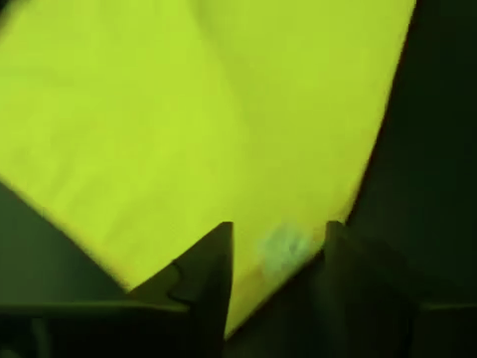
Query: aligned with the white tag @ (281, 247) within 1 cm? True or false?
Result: false
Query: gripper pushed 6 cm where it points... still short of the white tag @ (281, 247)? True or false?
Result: false
